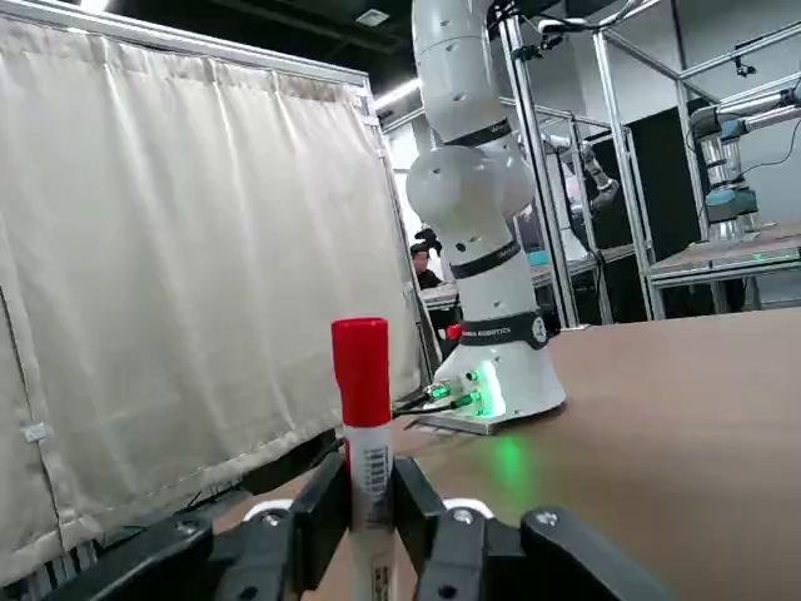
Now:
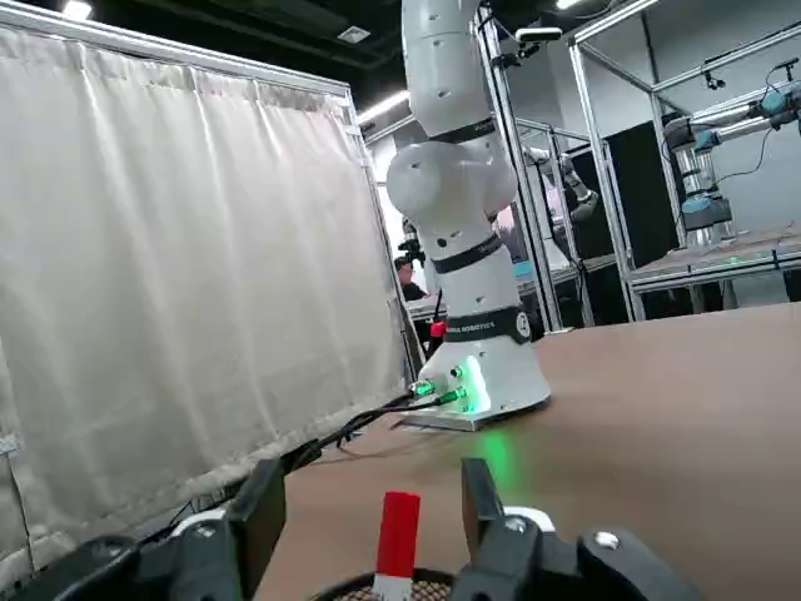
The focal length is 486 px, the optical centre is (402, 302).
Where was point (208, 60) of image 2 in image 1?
[226, 51]
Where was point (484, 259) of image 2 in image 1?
[503, 264]
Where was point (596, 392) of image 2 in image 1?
[611, 398]
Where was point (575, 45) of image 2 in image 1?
[599, 33]
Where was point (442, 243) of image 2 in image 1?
[461, 248]
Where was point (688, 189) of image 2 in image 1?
[713, 181]
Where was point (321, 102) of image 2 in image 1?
[339, 92]
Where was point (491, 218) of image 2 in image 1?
[509, 220]
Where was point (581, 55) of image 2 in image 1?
[605, 42]
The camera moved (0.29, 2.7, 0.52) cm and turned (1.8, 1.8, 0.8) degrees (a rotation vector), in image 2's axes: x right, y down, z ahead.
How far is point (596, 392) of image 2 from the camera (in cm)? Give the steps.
In image 1: (611, 398)
Lens distortion: small
Corrected for the turn = (611, 398) rotated by (-1.8, -1.8, -0.8) degrees = (596, 410)
Disparity in y = 410 − 392 = 18 px
Pixels from centre = 410 − 302 = 108 px
Depth = (focal length × move down − pixels from centre × move ahead) / disparity = (486 × 2.7 − 108 × 0.52) / 18 = (1312.2 − 56.16) / 18 = 1256.04 / 18 = 69.8 cm
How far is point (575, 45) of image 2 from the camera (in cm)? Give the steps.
In image 1: (599, 33)
Lens distortion: small
Corrected for the turn = (599, 33) rotated by (-1.8, -1.8, -0.8) degrees = (575, 53)
Disparity in y = 53 − 45 = 8 px, too small to triangulate
Estimated depth ≈ 182.6 cm
